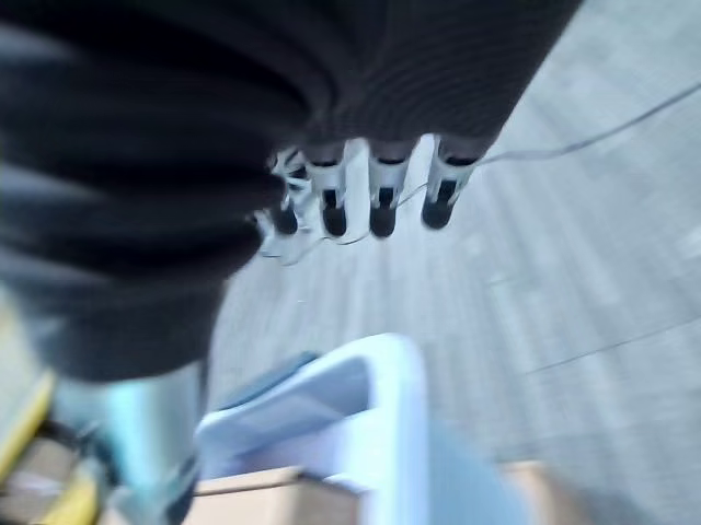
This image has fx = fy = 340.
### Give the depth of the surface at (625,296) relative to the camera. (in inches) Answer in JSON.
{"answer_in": 22.4}

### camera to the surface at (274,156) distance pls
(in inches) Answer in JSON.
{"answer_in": 3.1}

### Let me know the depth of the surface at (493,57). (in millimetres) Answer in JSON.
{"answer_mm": 71}

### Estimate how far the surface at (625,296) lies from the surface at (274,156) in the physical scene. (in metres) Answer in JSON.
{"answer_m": 0.702}

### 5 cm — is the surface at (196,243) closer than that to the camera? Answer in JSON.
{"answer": false}

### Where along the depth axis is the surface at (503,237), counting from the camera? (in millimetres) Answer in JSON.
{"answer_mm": 807}

